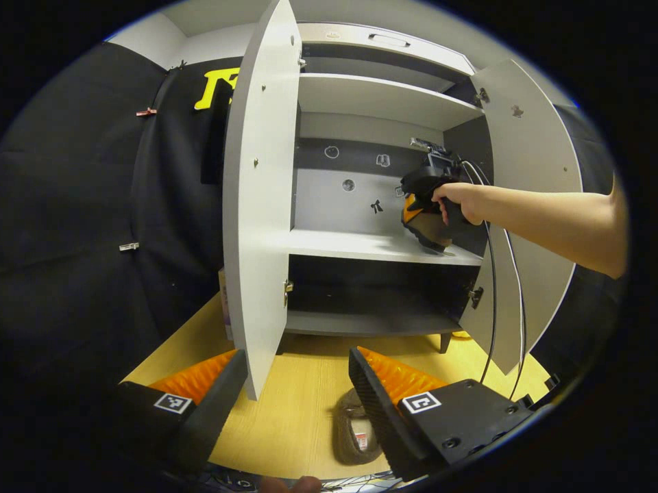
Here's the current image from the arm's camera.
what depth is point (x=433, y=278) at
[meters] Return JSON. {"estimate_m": 0.668}
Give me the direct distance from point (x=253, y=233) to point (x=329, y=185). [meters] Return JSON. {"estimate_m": 0.493}
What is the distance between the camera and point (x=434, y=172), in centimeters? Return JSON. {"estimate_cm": 33.6}
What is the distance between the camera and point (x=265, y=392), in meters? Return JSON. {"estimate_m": 0.360}
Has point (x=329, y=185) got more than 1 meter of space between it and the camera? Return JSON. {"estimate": false}
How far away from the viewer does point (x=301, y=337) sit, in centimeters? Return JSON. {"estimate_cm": 57.9}
